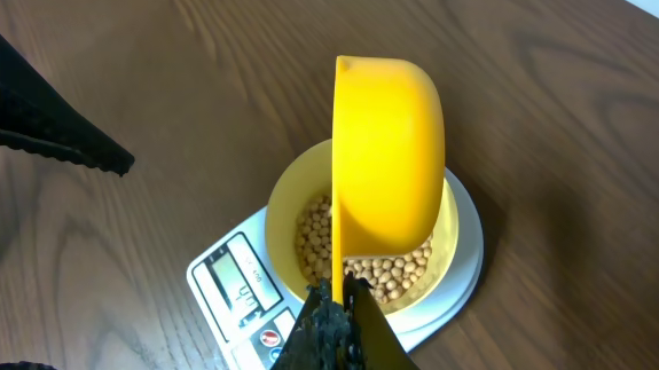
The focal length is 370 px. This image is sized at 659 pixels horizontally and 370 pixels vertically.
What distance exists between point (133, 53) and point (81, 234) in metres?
0.224

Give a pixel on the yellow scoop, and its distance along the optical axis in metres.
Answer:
[387, 150], 0.100 metres

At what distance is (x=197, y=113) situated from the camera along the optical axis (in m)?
0.389

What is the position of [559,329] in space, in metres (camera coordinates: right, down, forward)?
(0.162, 0.102, 0.261)

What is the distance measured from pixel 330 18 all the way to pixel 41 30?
15.52 inches

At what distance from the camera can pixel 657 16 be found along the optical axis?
0.347 meters

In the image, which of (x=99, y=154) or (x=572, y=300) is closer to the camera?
(x=99, y=154)

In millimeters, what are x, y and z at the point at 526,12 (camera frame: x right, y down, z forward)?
(199, -175, 373)

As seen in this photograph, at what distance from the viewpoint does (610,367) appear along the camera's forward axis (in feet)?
0.813

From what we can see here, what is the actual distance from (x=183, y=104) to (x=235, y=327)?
24.2 cm

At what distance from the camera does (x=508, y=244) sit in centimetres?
28.9

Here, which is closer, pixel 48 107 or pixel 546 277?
pixel 48 107

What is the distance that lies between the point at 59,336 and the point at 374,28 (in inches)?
16.52

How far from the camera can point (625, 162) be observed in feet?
0.981

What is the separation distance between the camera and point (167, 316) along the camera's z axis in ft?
1.019

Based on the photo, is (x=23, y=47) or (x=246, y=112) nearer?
(x=246, y=112)

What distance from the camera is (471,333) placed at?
269 mm

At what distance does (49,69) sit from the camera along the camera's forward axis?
456mm
